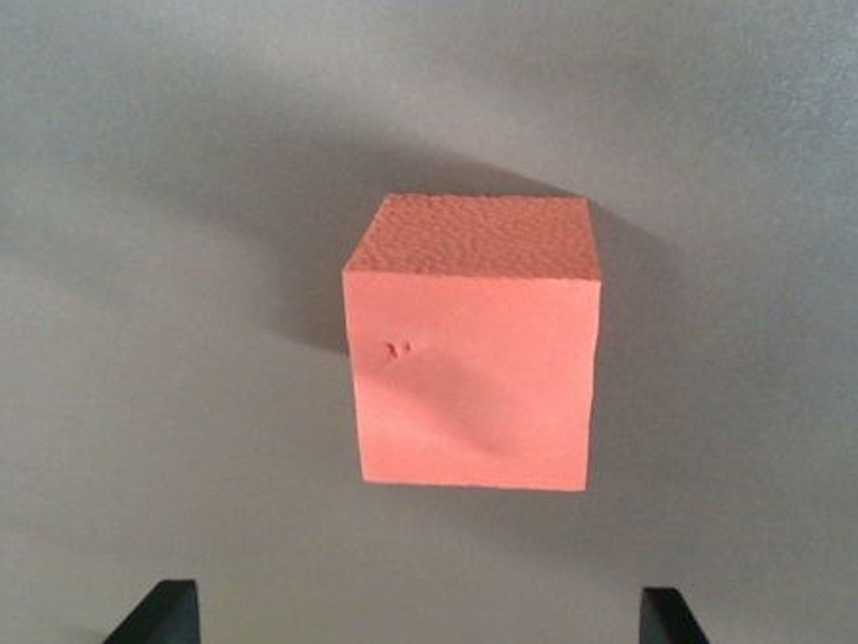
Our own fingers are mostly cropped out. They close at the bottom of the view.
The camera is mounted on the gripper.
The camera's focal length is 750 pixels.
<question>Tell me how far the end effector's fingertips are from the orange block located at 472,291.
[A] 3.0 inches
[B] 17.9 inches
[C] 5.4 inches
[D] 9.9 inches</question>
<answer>A</answer>
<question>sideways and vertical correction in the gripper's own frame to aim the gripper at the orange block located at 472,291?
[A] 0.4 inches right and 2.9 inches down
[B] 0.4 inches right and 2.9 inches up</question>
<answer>B</answer>
